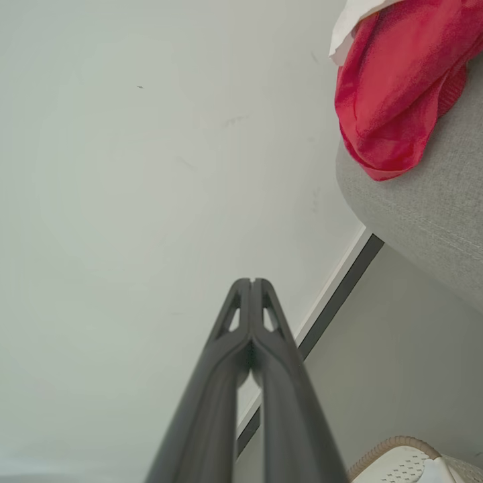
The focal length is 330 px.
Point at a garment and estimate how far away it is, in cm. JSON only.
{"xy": [419, 39], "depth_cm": 19.5}
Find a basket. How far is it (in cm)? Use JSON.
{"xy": [395, 461], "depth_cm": 40.6}
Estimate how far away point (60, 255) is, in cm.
65.2
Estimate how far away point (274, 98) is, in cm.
59.6
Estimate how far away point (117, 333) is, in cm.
74.9
